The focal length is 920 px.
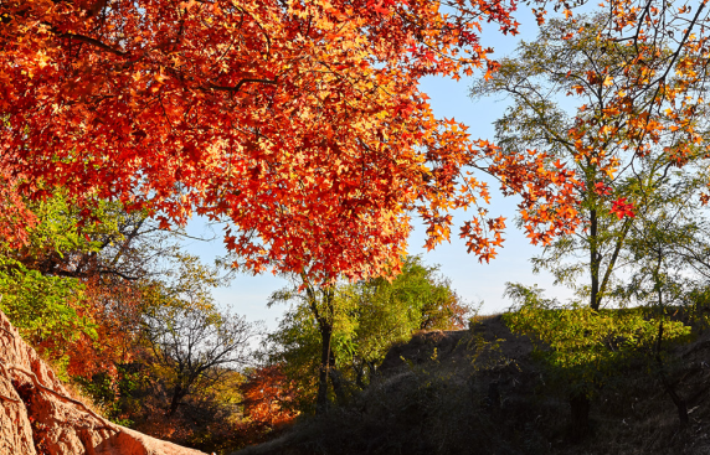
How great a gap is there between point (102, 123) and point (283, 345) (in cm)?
3123

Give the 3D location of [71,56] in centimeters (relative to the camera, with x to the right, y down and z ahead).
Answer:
(-262, -159, 846)

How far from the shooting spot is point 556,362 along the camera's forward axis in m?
26.8

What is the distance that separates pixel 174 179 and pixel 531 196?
4.13m

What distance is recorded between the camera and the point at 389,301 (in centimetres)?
3775

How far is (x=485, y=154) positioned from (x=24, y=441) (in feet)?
19.1

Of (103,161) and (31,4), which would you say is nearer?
(31,4)

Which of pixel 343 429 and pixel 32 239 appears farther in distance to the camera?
pixel 343 429

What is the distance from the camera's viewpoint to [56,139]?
9.91 metres

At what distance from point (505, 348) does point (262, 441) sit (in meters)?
10.1

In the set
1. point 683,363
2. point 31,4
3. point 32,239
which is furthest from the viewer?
point 683,363

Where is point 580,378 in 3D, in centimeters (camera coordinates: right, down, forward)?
(681, 454, 2792)

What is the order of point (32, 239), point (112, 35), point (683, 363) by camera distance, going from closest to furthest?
1. point (112, 35)
2. point (32, 239)
3. point (683, 363)

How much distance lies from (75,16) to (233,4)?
4.56ft

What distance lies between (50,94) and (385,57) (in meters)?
3.52

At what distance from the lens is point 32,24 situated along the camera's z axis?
7.24 m

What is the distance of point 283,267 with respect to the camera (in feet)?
34.4

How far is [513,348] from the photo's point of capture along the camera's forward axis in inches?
1326

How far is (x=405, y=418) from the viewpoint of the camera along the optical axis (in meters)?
29.5

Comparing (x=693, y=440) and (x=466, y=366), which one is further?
(x=466, y=366)

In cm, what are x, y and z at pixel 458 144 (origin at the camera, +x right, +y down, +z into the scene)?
(104, -84, 919)

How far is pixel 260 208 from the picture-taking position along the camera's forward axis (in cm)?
1020

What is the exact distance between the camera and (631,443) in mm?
26789
